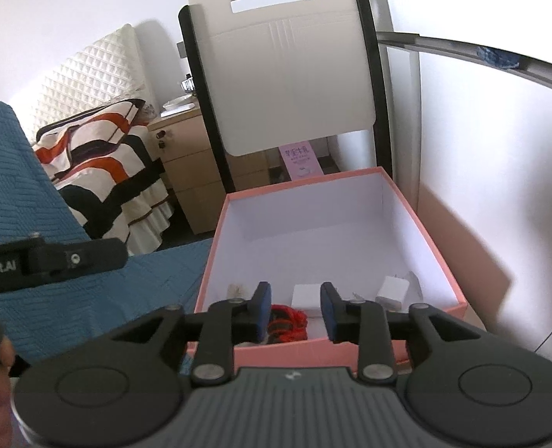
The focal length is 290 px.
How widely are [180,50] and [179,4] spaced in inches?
10.24

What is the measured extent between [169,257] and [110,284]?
0.175 metres

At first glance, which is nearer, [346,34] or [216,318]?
[216,318]

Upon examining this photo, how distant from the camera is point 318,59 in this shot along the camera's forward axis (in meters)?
0.455

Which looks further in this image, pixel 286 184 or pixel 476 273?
pixel 286 184

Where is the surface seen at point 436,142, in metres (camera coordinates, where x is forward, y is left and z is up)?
(0.387, -0.248, 0.128)

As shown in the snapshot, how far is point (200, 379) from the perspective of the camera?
0.054 metres

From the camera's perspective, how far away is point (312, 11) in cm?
40.8

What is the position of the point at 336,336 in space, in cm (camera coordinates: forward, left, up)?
(9.0, -2.0, -3.8)

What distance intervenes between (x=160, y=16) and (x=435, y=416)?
63.56 inches

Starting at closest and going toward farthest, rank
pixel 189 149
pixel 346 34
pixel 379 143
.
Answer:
1. pixel 346 34
2. pixel 379 143
3. pixel 189 149

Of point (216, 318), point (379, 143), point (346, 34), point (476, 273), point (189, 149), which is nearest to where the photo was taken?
point (216, 318)

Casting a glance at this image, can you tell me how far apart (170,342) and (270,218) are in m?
0.516

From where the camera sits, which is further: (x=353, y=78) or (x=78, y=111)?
(x=78, y=111)

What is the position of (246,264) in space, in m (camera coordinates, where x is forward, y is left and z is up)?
(0.561, 0.058, -0.080)

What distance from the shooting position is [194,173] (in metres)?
1.150

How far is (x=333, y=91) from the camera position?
19.16 inches

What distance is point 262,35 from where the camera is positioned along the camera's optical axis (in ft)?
1.411

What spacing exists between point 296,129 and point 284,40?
17.2 cm

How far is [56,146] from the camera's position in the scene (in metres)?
0.974

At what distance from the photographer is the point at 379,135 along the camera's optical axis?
533 millimetres

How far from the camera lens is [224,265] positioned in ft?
1.511

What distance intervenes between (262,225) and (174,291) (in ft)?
0.745
